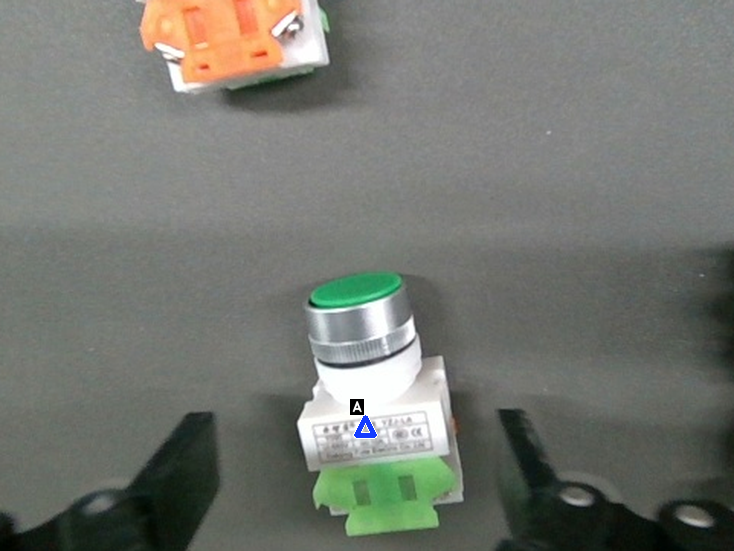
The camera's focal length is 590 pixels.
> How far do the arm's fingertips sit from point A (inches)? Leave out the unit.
0.9
